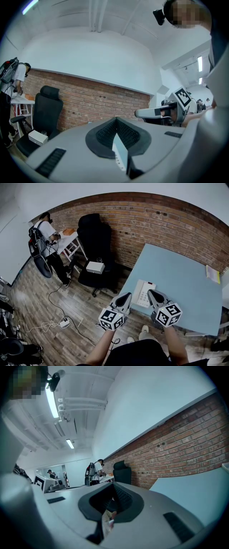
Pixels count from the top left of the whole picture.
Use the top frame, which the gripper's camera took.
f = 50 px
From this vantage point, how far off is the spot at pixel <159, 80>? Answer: 1.009 meters
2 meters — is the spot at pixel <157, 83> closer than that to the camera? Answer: yes
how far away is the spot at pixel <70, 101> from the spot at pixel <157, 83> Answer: 1.742 meters
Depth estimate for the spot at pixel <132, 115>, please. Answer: 1.000 meters
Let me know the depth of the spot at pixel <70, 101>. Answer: 0.728 meters
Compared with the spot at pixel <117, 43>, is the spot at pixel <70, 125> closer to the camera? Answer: yes
